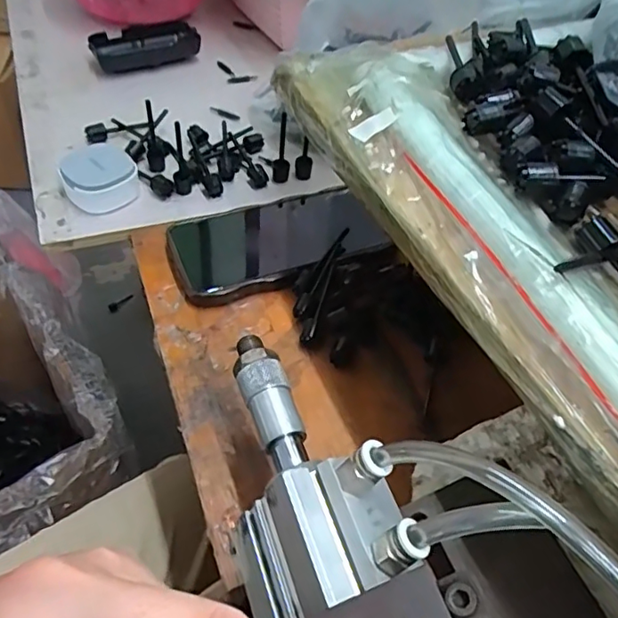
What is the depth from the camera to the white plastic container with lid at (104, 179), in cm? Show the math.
Edge pixels: (60, 179), (139, 179)
Actual size across the view ≈ 6.3 cm
Apparent size = 139 − 60 = 79 px
Focal length ≈ 560 px
Distance = focal length × actual size ÷ apparent size = 560 × 6.3 ÷ 79 = 44.7 cm
